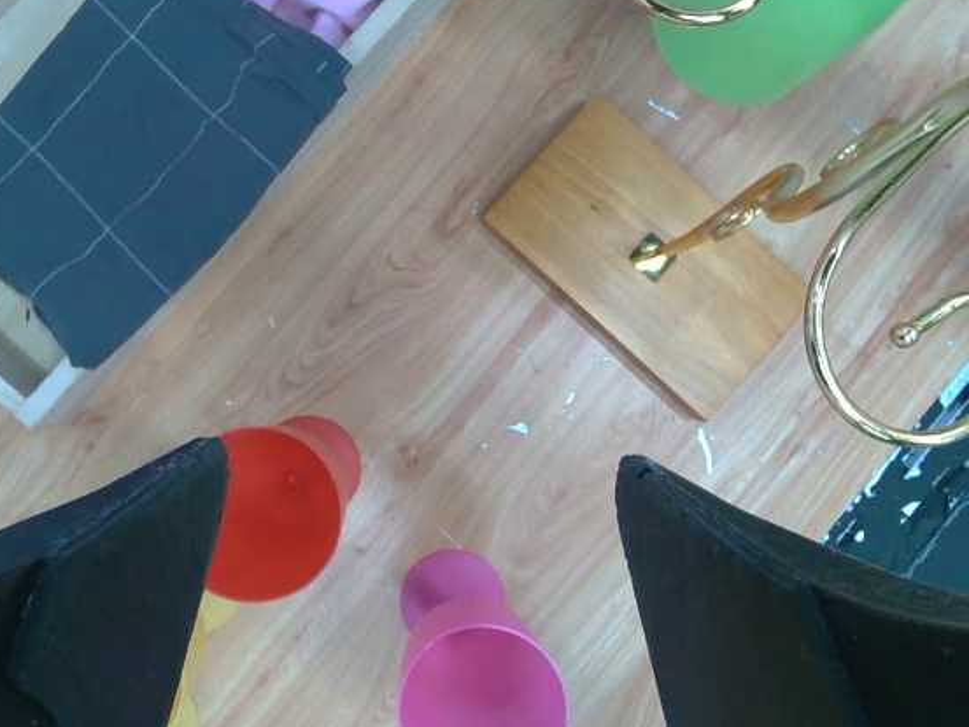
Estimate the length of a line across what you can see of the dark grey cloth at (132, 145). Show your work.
Real size ~ 23.2 cm
Edge pixels: (15, 287), (250, 4)
Apparent size = sqrt((250 - 15)**2 + (287 - 4)**2) = 368 px
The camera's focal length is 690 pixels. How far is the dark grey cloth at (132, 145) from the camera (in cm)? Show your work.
Distance from the camera = focal length * real size / apparent size = 690 * 23.2 / 368 = 43.5 cm
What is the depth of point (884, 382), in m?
0.504
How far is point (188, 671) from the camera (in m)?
0.484
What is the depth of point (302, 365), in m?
0.487
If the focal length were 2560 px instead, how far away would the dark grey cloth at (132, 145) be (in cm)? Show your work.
Distance from the camera = focal length * real size / apparent size = 2560 * 23.2 / 368 = 161.4 cm
